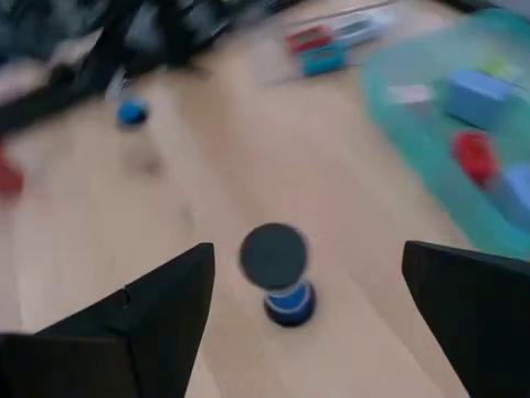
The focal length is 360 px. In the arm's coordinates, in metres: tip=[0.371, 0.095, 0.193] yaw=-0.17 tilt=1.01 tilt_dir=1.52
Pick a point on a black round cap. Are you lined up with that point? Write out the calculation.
Black round cap: pixel (273, 250)
Going straight down, the gripper lands at: (345, 381)
Gap right in the image ~ -0.036 m
Gap up in the image ~ 0.065 m
Image right, in the arm's axes = (cos(yaw), sin(yaw)) = (cos(-0.17), sin(-0.17)) = (0.986, -0.169)
Image up, in the arm's axes = (-sin(yaw), cos(yaw)) = (0.169, 0.986)
Move = gap right * image right + gap up * image up = -0.036 * (0.986, -0.169) + 0.065 * (0.169, 0.986) = (-0.025, 0.070) m
Target = tip + move = (0.371, 0.095) + (-0.025, 0.070) = (0.346, 0.165) m
Distance to move = sqrt((-0.025)**2 + 0.070**2) = 0.074 m
Lined up (within 0.02 m)? 0.074 >= 0.02, so no
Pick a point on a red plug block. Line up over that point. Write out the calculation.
Red plug block: pixel (474, 155)
Going straight down, the gripper lands at: (345, 381)
Gap right in the image ~ 0.129 m
Gap up in the image ~ 0.162 m
Image right, in the arm's axes = (cos(yaw), sin(yaw)) = (cos(-0.17), sin(-0.17)) = (0.986, -0.169)
Image up, in the arm's axes = (-sin(yaw), cos(yaw)) = (0.169, 0.986)
Move = gap right * image right + gap up * image up = 0.129 * (0.986, -0.169) + 0.162 * (0.169, 0.986) = (0.155, 0.138) m
Target = tip + move = (0.371, 0.095) + (0.155, 0.138) = (0.526, 0.233) m
Distance to move = sqrt(0.155**2 + 0.138**2) = 0.208 m
Already lined up (within 0.02 m)? 0.208 >= 0.02, so no
